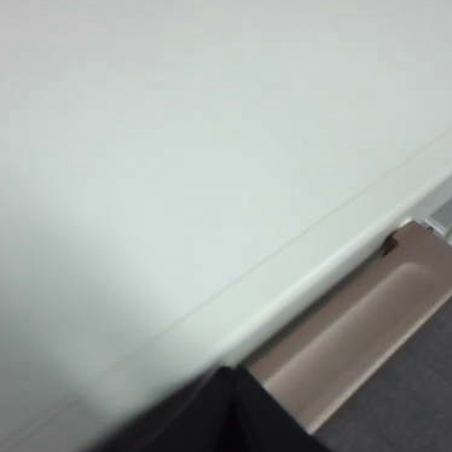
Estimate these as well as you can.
What left-right and up-down translation of the end effector aligns it with the beige handle near <374, 324>, leaving depth alone, in cm?

right 4.0; up 0.3

how far forward along the approach axis is the beige handle near <374, 324> relative to the finger tips
Report lengths in cm.

3.7

